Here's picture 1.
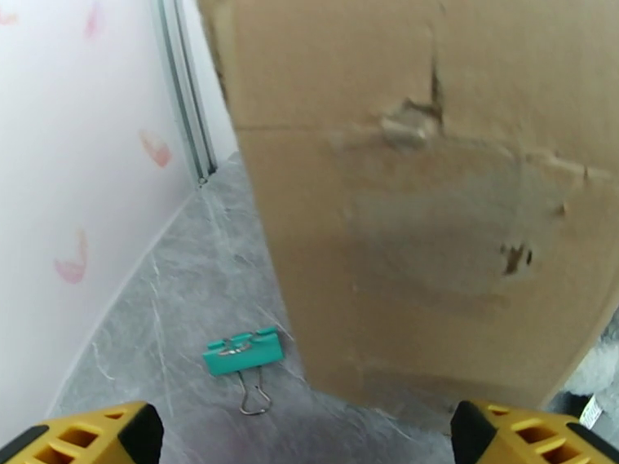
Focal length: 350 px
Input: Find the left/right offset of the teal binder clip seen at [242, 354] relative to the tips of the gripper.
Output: left 1.7 inches
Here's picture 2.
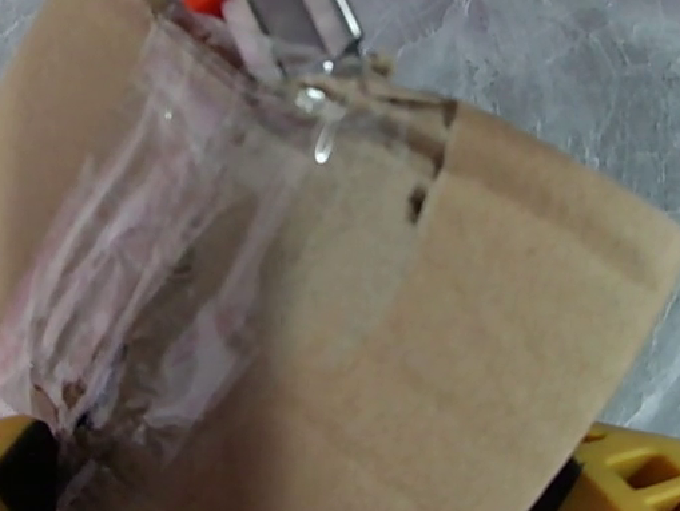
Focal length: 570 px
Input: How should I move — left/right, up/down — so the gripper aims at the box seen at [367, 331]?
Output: right 0.3 inches; up 1.5 inches
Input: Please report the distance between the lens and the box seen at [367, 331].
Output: 2.6 inches
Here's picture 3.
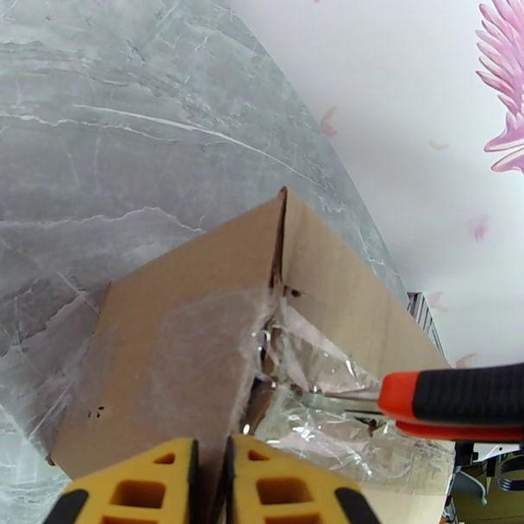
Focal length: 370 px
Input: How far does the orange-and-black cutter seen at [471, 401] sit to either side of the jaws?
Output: right 2.2 inches
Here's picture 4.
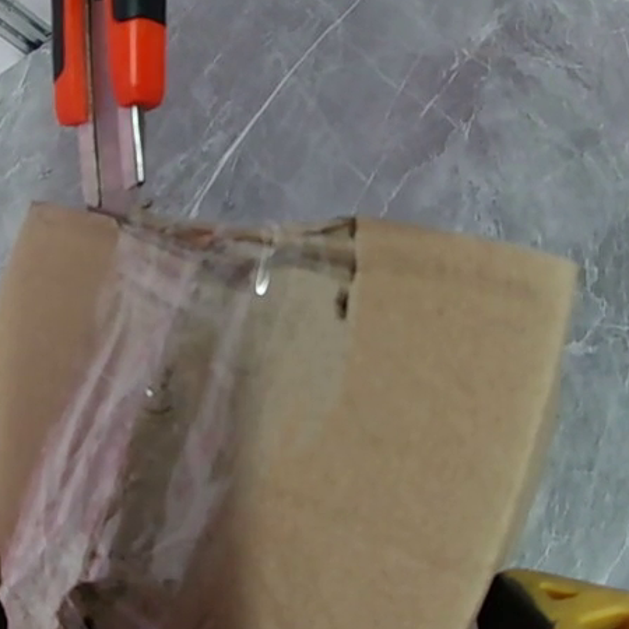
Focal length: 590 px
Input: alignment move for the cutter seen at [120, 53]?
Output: left 1.2 inches; up 3.2 inches
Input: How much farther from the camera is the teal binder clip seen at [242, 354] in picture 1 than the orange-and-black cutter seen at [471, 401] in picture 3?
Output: 5.8 inches
